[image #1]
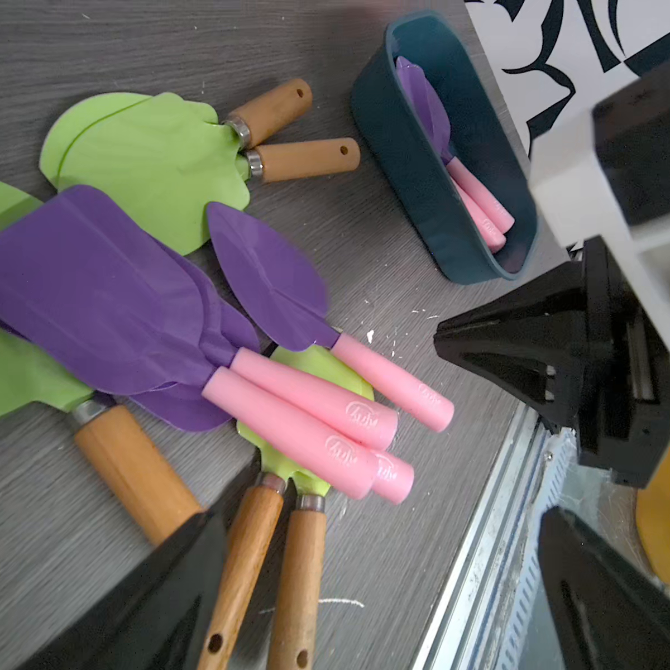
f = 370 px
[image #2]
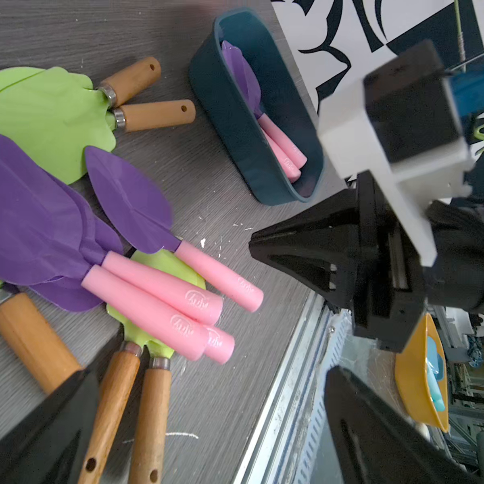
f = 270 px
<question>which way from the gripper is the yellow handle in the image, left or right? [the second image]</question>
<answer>left</answer>
